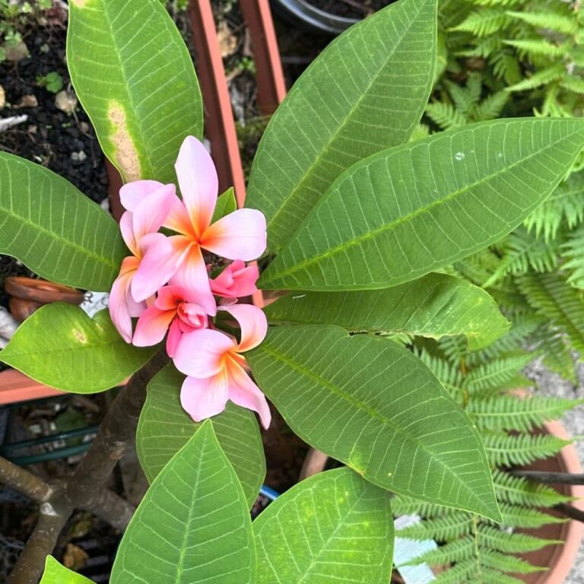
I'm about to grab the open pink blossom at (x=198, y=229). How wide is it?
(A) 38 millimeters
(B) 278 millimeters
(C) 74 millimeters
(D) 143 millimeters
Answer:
C
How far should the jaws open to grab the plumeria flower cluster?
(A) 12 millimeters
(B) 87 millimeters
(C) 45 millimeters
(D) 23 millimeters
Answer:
B
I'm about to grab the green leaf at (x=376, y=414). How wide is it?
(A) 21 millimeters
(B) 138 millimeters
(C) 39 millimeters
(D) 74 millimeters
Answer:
D
